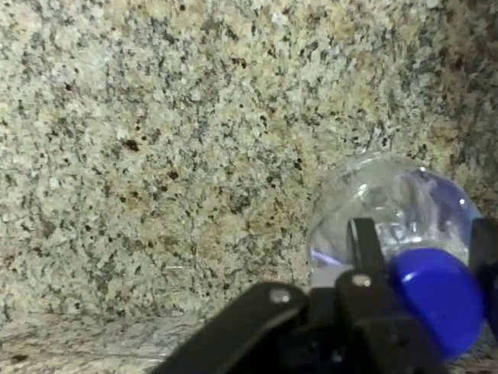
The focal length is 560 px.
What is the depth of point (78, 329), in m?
0.474
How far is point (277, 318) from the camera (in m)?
0.111
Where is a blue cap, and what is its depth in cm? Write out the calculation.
Location: (444, 304)
Edge pixels: (406, 249), (477, 340)
Size in pixels = sqrt((477 - 406)^2 + (340 - 249)^2) = 115 px
True size: about 3.1 cm
Distance = focal length * true size / size in pixels = 560 * 3.1 / 115 = 15.1 cm
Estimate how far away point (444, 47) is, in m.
0.452
